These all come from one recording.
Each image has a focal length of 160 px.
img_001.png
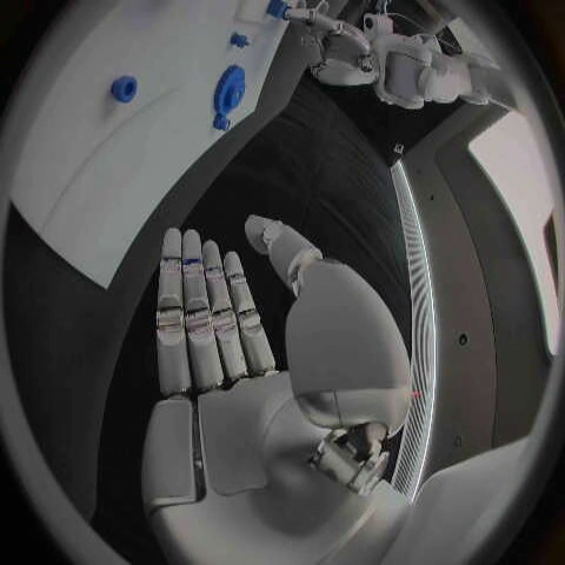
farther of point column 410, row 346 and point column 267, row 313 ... Point column 410, row 346
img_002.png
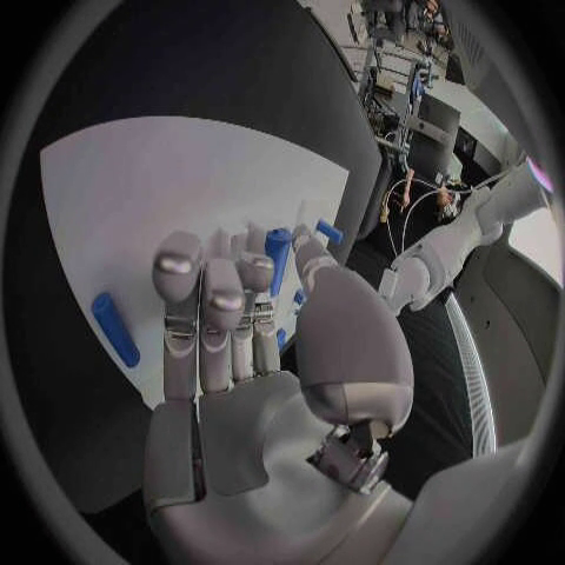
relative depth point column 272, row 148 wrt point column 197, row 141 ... 47 millimeters
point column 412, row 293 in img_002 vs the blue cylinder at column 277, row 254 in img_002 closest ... The blue cylinder at column 277, row 254 in img_002
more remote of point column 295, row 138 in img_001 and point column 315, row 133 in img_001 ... Point column 315, row 133 in img_001
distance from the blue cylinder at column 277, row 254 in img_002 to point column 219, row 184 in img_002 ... 69 millimeters
